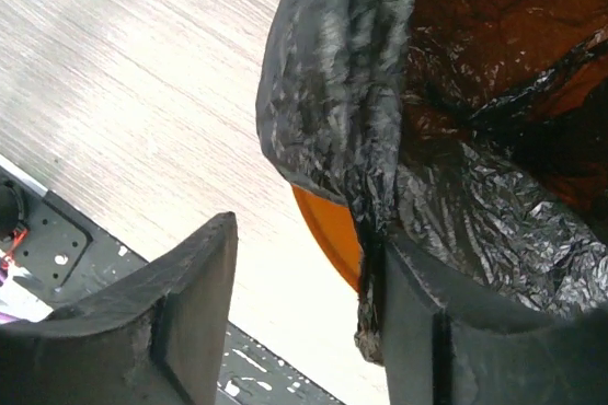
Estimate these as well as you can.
1. How far do the fingertips need to slide left or right to match up with the black trash bag at pixel [366, 85]?
Right 17 millimetres.
2. fingertips to the black trash bag at pixel [366, 85], forward component along the gripper's axis only?
11 millimetres.
